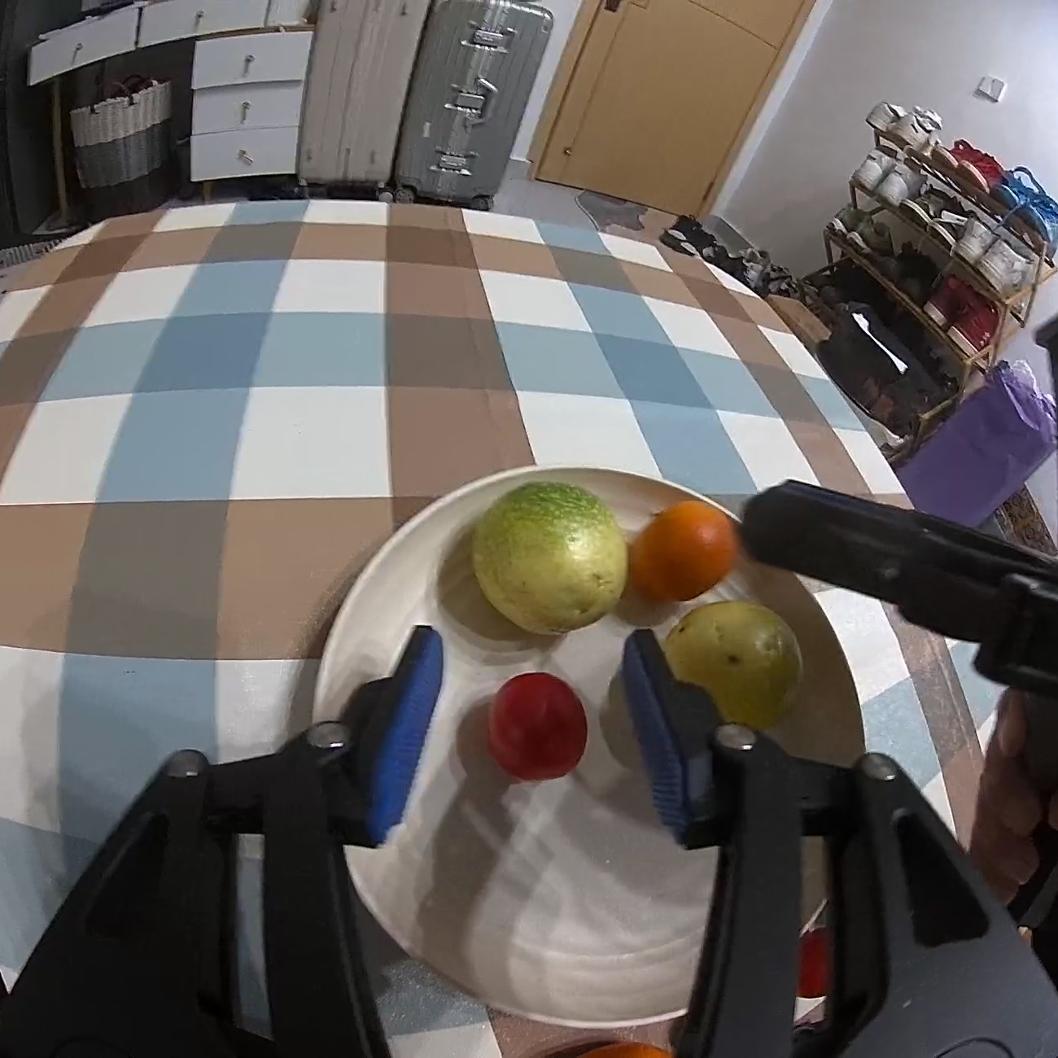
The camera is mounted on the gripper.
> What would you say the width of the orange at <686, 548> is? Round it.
About 4 centimeters.
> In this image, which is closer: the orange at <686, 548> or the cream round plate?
The cream round plate.
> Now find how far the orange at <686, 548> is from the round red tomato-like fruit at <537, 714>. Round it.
About 8 centimeters.
